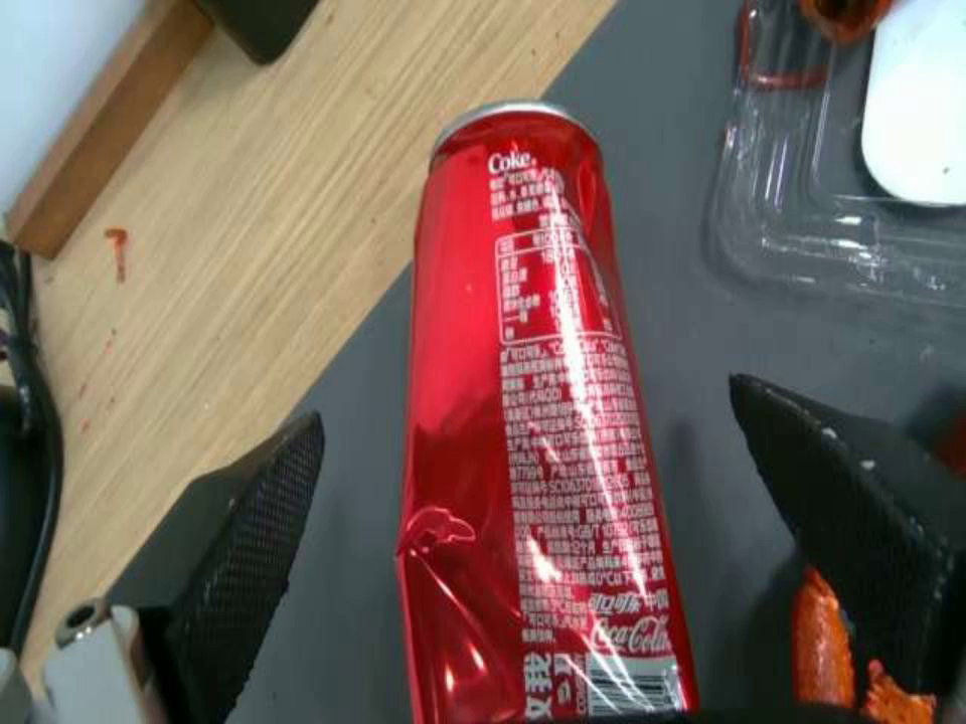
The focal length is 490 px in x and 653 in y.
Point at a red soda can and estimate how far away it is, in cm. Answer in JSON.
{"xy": [541, 604], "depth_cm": 11.6}
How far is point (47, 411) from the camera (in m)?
0.273
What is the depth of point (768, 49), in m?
0.163
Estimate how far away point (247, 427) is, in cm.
22.9
